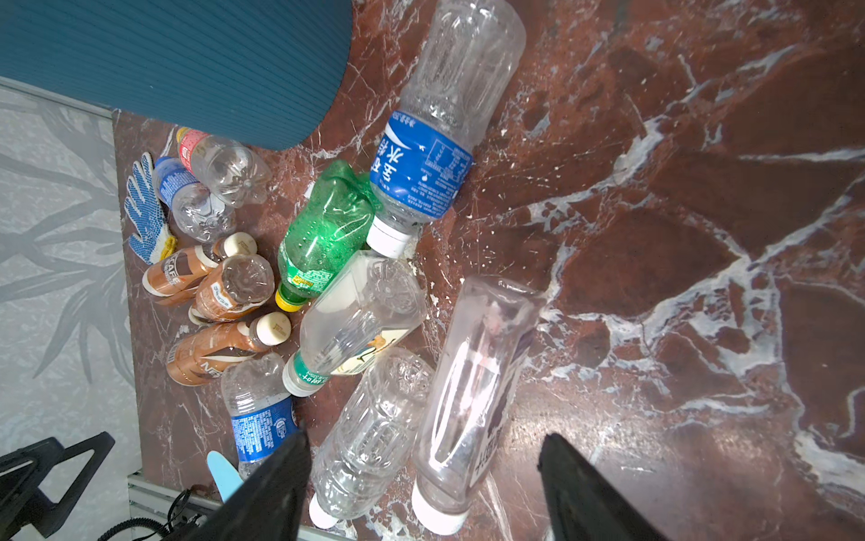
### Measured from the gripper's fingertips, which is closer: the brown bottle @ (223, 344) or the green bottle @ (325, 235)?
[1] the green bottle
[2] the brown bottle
[1] the green bottle

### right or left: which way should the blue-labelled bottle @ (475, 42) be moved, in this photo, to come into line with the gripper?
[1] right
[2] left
[2] left

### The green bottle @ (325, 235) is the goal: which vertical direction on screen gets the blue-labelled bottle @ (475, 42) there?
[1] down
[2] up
[1] down

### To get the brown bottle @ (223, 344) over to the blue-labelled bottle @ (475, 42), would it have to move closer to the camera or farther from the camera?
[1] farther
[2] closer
[2] closer

